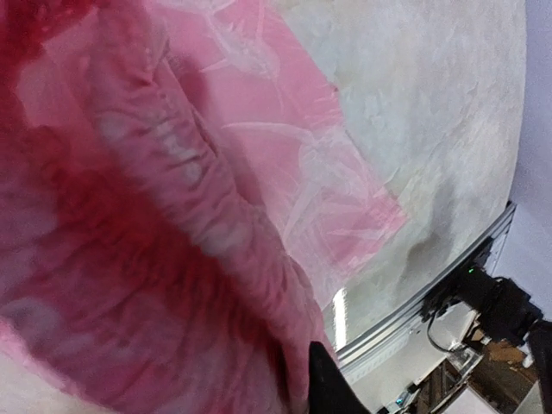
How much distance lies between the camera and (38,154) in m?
0.086

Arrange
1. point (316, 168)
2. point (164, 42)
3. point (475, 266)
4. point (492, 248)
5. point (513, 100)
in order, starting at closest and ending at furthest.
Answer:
point (164, 42) < point (316, 168) < point (513, 100) < point (475, 266) < point (492, 248)

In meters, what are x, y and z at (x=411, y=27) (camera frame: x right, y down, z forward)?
(0.103, -0.130, 0.175)

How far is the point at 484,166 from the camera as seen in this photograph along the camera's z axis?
0.311 m

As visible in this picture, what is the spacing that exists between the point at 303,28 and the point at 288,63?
0.079ft

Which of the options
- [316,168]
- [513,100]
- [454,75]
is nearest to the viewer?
[316,168]

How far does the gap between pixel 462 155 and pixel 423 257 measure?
0.127 meters

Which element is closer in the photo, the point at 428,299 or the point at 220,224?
the point at 220,224

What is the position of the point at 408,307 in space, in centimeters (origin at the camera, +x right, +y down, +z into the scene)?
(18.6, 14.5, 35.8)

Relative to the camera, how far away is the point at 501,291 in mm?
330

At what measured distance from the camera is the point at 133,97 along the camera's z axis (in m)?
0.100

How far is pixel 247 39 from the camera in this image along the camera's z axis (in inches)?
5.12

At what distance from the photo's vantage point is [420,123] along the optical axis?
0.218 metres

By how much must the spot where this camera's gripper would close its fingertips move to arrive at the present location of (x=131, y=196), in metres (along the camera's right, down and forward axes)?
(-0.056, -0.055, 0.013)

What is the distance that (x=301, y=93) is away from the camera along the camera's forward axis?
0.513ft

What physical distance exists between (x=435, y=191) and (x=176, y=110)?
0.261m

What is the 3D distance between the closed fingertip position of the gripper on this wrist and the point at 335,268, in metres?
0.153

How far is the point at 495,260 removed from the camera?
528 millimetres

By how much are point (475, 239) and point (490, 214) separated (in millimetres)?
49

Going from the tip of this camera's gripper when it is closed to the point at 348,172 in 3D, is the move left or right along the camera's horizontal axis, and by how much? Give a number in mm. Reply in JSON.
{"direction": "right", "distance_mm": 52}

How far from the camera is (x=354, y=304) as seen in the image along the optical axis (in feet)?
0.921

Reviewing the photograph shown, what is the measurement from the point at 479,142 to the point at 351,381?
382mm

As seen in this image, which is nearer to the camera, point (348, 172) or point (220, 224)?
point (220, 224)

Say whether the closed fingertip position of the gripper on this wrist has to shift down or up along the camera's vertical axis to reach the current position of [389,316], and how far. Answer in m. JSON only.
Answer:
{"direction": "down", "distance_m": 0.096}

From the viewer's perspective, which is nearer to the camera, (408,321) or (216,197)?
(216,197)

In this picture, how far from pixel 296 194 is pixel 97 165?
0.120m

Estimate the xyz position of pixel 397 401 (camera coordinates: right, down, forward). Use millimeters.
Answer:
(362, 584, 673)
